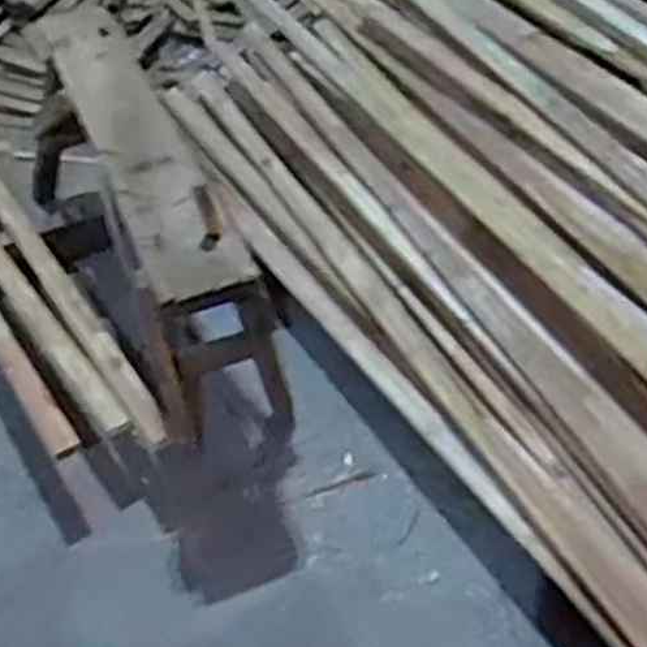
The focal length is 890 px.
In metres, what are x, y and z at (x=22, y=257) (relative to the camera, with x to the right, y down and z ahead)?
(-0.642, -0.142, 1.898)

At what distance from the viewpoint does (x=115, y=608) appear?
1354 millimetres

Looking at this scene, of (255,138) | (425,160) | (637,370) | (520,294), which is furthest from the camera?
(255,138)

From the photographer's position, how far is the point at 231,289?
4.291 feet

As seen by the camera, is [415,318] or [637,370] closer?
[637,370]

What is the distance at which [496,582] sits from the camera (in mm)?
1392

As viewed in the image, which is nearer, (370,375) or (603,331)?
(603,331)

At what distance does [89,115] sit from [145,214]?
0.369 metres

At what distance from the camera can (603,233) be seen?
1.524 meters

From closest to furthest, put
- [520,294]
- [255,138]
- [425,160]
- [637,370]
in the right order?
[637,370], [520,294], [425,160], [255,138]

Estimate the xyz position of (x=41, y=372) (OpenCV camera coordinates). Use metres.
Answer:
(-0.520, 0.091, 1.645)

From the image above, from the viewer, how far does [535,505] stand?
4.312ft

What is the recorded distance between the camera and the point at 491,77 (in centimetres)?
181.1

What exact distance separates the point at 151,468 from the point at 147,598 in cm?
29.3

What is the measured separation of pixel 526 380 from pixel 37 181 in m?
1.422

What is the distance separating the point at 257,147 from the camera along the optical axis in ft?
6.805

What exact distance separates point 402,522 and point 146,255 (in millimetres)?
608

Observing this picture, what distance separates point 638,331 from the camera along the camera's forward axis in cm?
138.1

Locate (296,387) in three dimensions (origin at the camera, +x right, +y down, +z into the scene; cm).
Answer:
(-5.0, 11.7, 164.9)

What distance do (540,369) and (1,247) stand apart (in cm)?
118.1

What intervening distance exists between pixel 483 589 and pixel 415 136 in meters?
0.912

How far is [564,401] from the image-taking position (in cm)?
139.6
